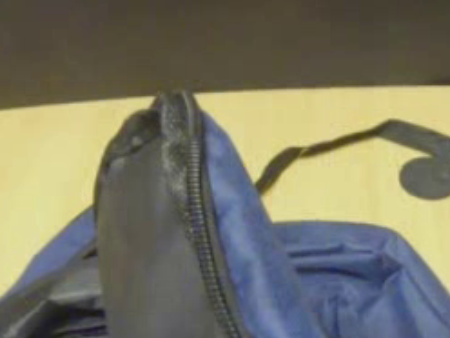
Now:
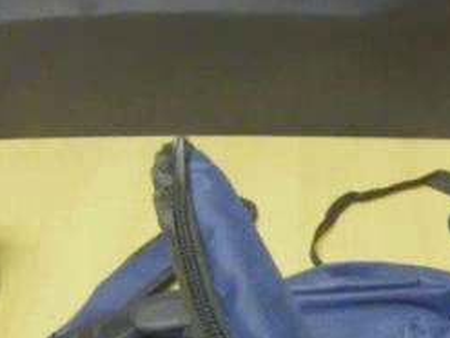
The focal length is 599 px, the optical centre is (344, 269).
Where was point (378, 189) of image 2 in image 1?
[324, 143]
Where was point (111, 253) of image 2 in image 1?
[49, 223]
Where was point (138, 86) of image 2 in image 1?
[77, 53]
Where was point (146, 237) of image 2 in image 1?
[82, 205]
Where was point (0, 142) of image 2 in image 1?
out of view
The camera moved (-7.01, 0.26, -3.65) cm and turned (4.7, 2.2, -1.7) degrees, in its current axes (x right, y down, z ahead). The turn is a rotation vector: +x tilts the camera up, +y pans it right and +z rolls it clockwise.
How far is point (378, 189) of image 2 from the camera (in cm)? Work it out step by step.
In image 1: (324, 143)
Lens distortion: too large to triangulate
Depth by eye ≈ 60.1 cm
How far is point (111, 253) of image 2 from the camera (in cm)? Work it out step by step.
In image 1: (49, 223)
Lens distortion: too large to triangulate
Depth by eye ≈ 53.9 cm
